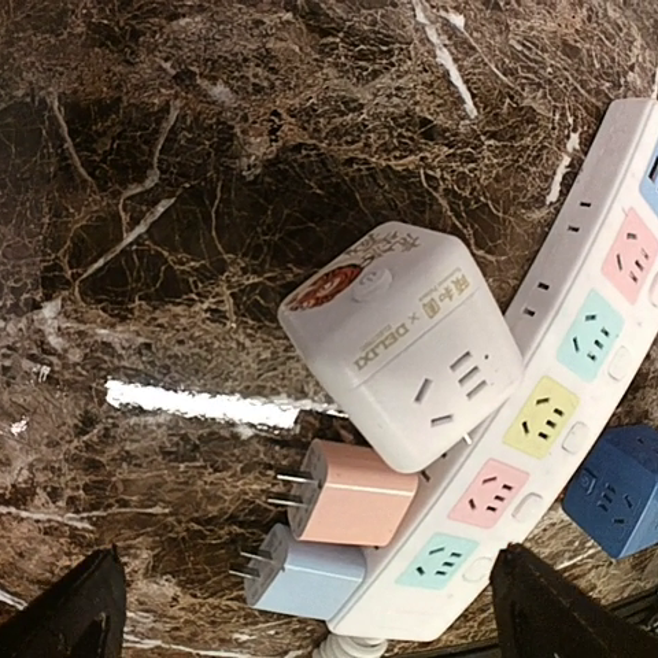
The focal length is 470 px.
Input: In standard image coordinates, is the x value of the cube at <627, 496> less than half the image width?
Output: No
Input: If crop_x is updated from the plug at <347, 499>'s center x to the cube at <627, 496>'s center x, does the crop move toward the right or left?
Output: Right
